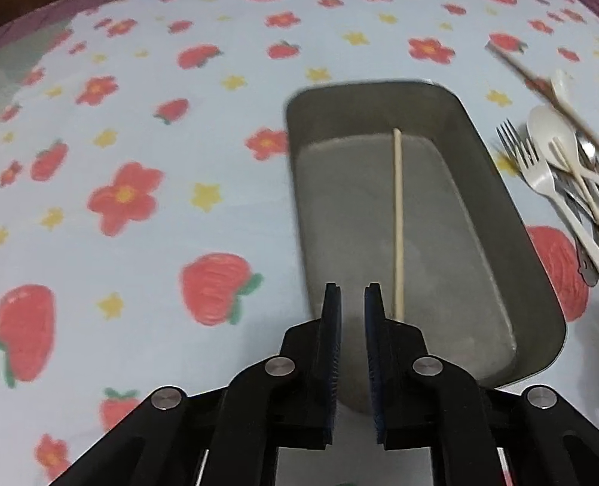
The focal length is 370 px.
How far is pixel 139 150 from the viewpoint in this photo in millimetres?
296

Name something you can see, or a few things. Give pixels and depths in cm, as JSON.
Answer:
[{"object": "strawberry-and-flower tablecloth", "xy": [127, 132], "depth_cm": 31.0}, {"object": "grey metal tray", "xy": [474, 252], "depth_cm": 22.5}]

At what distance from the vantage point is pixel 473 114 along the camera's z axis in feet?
0.958

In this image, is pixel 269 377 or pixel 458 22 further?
pixel 458 22

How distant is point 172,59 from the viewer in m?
0.369

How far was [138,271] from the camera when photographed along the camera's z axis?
0.781ft

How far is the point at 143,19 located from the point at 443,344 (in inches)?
22.26

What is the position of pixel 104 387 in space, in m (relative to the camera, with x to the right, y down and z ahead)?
(-0.126, 0.093, 0.198)

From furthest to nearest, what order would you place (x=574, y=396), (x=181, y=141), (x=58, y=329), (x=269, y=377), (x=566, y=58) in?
(x=566, y=58) > (x=181, y=141) > (x=58, y=329) > (x=574, y=396) > (x=269, y=377)

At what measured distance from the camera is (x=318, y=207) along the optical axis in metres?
0.250

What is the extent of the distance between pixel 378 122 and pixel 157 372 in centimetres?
23.5

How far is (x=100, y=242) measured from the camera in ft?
0.826

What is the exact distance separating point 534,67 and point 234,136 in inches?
13.80

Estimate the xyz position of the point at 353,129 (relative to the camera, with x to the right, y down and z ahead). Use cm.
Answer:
(4.0, -8.7, 27.1)

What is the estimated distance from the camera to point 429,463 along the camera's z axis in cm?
16.5

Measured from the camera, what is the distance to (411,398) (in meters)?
0.075

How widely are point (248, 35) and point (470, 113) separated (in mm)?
268

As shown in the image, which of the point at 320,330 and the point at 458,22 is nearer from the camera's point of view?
the point at 320,330
